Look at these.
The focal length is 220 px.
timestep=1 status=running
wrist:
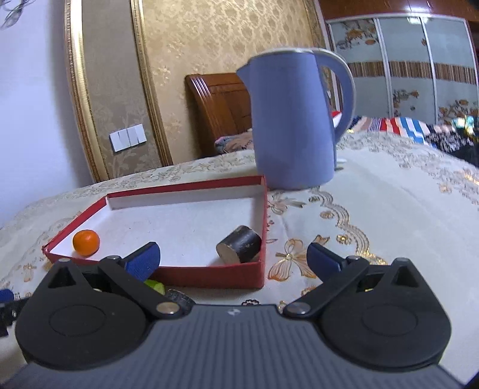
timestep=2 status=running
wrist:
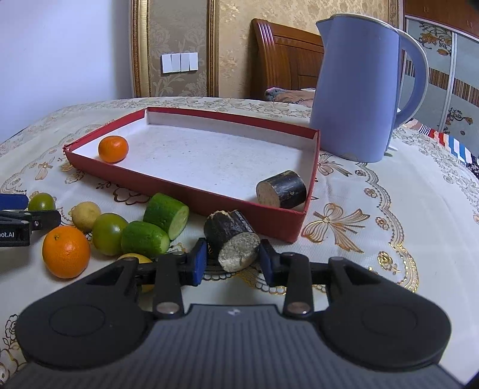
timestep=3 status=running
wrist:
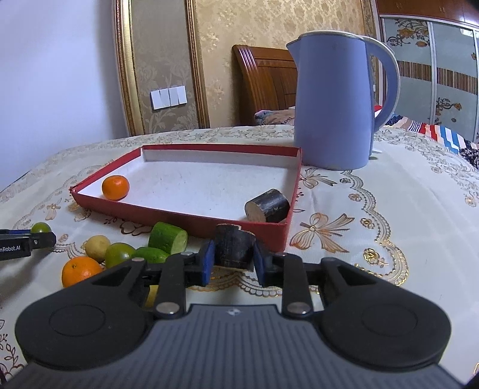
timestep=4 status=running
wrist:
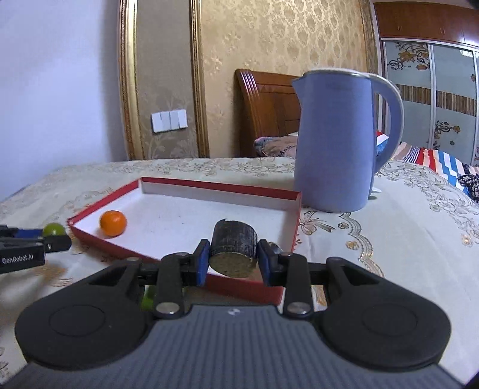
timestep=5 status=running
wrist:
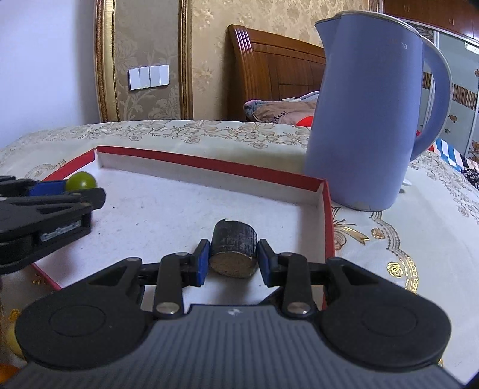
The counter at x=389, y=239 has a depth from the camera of 0.191 m.
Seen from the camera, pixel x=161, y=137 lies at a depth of 0.409 m.
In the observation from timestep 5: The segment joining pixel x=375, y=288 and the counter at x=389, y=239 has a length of 0.180 m.
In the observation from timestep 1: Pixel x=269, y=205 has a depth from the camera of 0.327 m.
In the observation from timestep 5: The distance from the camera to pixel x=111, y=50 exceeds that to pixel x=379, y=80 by 0.449 m.
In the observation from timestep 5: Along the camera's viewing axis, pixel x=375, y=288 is 0.058 m out.
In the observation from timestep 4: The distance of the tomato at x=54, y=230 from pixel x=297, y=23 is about 1.862 m.
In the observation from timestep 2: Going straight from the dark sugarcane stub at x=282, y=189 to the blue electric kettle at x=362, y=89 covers 0.220 m.
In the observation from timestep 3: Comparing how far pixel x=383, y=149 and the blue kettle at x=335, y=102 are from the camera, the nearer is the blue kettle at x=335, y=102.
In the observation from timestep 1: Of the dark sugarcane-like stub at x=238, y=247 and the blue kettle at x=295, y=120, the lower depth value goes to the dark sugarcane-like stub.
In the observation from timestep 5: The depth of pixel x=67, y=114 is 0.698 m.
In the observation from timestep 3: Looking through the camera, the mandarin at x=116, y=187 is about 0.298 m away.
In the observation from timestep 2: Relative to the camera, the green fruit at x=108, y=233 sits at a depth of 0.147 m.
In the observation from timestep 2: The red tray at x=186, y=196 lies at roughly 0.190 m from the camera.
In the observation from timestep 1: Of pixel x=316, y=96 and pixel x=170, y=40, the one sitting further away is pixel x=170, y=40.
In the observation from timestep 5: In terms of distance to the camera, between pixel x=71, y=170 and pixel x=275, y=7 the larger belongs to pixel x=275, y=7.
